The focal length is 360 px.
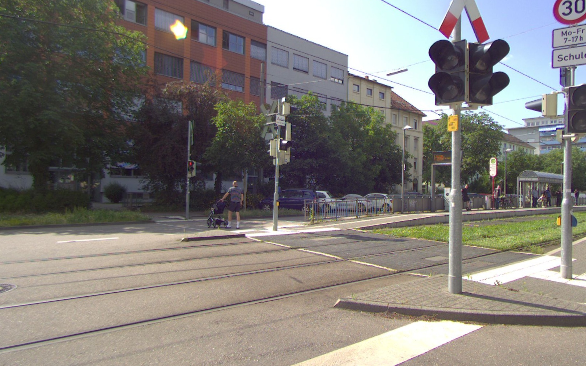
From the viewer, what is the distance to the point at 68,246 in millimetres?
8588

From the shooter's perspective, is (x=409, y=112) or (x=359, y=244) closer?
(x=359, y=244)

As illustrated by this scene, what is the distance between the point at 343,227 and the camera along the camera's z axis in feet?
42.1

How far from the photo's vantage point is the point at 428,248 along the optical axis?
338 inches

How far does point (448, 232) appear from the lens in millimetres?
4560

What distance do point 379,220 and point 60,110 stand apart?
59.7 feet

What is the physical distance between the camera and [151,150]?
75.7 feet

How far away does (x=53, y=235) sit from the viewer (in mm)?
10909

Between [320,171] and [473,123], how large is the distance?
2797 centimetres

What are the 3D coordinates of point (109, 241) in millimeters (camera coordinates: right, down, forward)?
(-4606, 1425, 9238)

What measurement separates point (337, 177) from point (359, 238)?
76.5 ft

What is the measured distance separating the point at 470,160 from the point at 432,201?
31850 mm

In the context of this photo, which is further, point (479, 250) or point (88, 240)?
point (88, 240)

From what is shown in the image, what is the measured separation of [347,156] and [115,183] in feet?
66.8

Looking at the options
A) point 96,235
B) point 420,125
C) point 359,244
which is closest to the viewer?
point 359,244

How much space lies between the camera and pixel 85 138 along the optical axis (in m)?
20.9

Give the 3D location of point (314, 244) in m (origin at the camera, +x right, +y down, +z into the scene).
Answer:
(0.56, 1.52, 9.17)

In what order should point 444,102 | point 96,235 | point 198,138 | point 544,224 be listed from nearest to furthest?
1. point 444,102
2. point 96,235
3. point 544,224
4. point 198,138

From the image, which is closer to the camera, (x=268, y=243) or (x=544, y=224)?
(x=268, y=243)

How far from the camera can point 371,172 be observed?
33.6 m

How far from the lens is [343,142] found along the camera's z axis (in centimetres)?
3431

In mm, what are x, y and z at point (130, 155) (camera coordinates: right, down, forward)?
(-11245, -1800, 25362)

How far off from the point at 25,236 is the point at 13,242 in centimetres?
139
